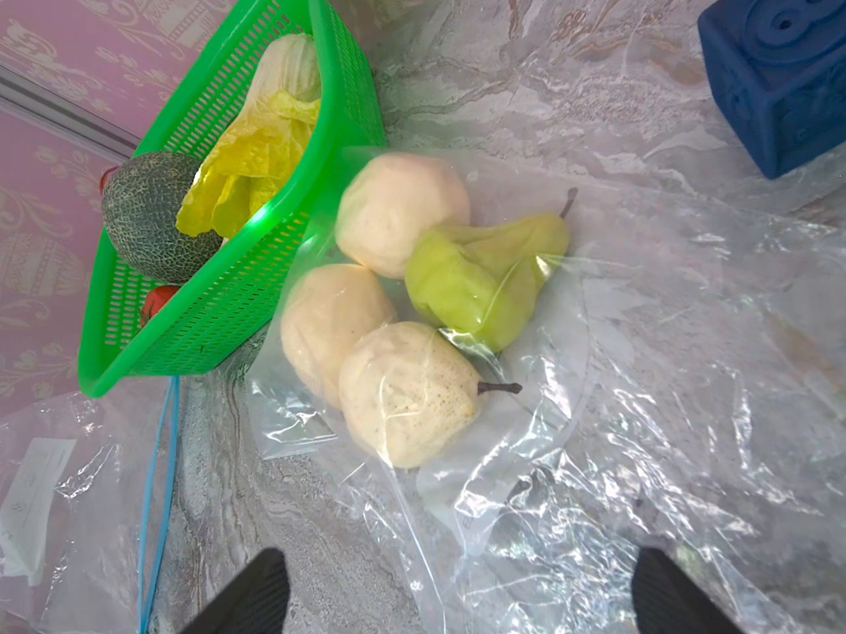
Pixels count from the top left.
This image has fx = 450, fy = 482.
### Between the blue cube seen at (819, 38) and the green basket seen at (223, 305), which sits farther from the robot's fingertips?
The green basket.

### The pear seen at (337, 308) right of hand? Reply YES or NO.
NO.

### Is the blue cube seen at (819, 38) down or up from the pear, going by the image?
Up.

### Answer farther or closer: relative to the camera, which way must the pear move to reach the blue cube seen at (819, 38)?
Closer.

